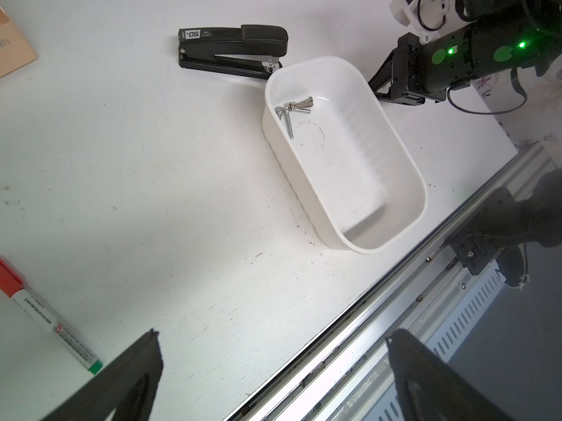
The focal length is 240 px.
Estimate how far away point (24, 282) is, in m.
0.225
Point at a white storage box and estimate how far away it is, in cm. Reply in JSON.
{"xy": [416, 174], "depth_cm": 32.6}
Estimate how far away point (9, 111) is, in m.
0.255
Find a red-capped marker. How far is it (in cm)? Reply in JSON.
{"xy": [40, 314], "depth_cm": 21.9}
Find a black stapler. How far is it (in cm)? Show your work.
Position in the image: (233, 48)
Endpoints: (178, 46), (286, 53)
Size in pixels = sqrt((286 - 178)^2 + (53 - 46)^2) = 108 px
True size ≈ 14.5 cm
Distance = focal length * true size / size in pixels = 240 * 14.5 / 108 = 32.2 cm
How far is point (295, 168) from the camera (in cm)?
29.5
